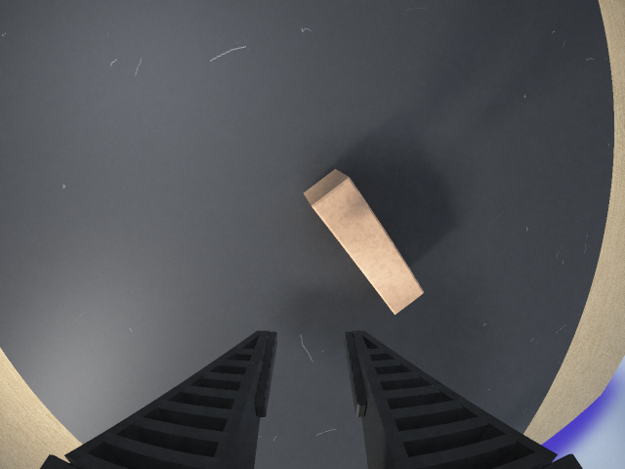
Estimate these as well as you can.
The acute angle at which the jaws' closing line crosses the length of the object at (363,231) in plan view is 53°.
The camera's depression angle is 67°.
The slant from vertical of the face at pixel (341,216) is 90°.
